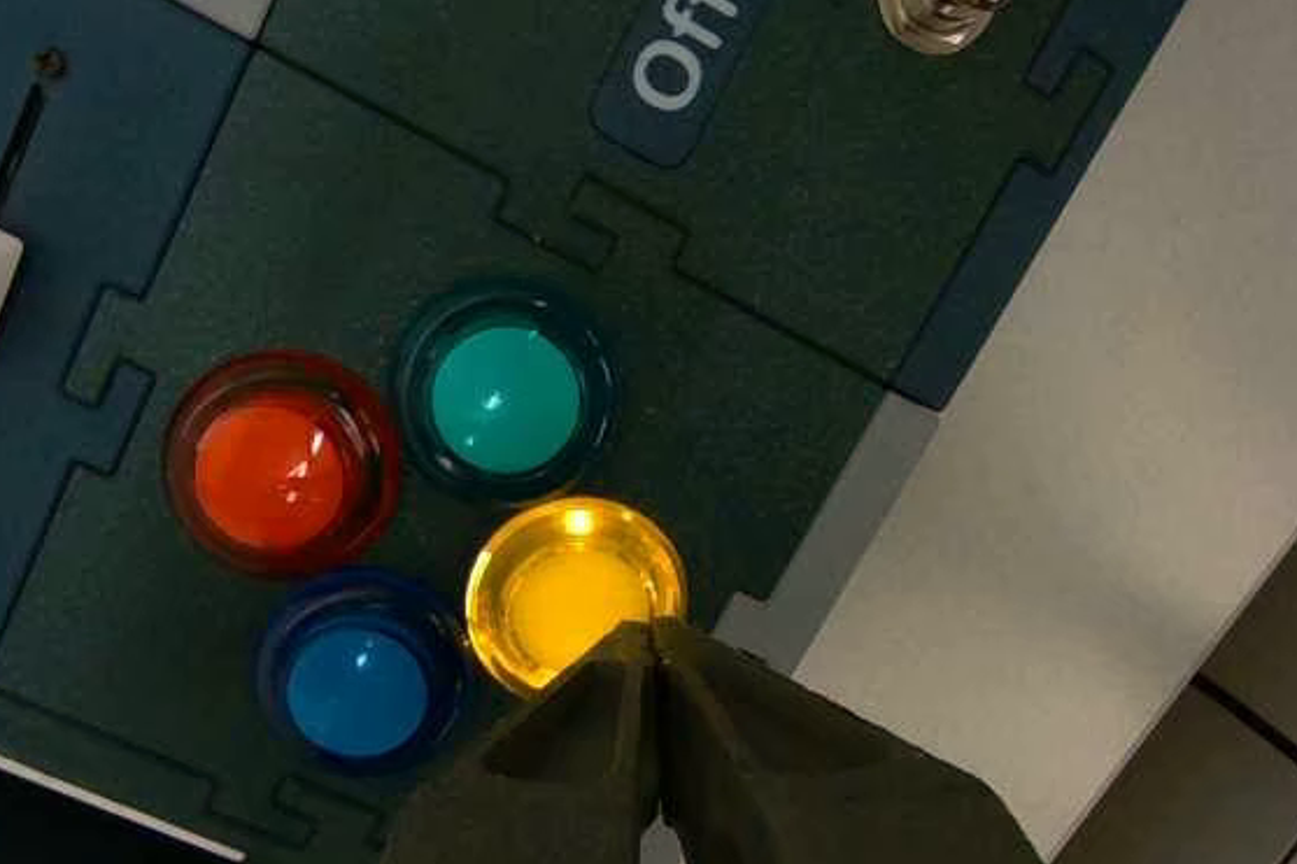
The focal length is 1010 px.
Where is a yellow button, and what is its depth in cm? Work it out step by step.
Position in the image: (573, 588)
Edge pixels: (466, 632), (664, 533)
Size in the image = √((664 - 466)² + (632 - 533)²) = 221 px
Real size ≈ 3.2 cm
Distance = focal length × real size / size in the image = 1010 × 3.2 / 221 = 14.6 cm
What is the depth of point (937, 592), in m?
0.252
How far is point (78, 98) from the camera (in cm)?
13.0
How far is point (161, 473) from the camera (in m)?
0.141
